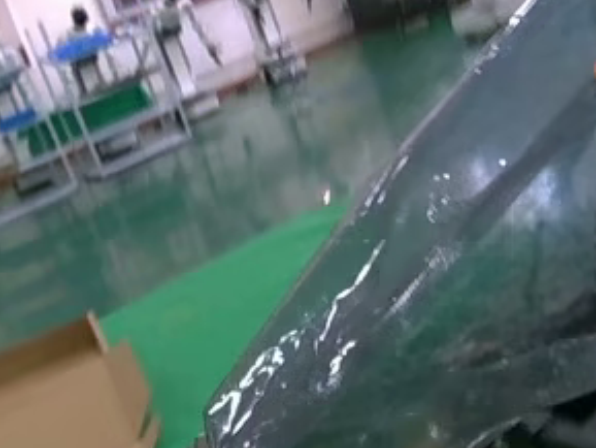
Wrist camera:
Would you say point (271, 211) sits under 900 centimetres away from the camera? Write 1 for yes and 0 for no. 1
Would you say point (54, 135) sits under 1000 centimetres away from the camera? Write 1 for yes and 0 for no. 1
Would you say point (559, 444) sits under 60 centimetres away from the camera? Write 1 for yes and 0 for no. 1
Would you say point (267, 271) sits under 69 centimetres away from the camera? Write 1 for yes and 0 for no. 0
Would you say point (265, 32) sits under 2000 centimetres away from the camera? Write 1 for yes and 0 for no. 1
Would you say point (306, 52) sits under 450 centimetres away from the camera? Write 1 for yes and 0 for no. 0
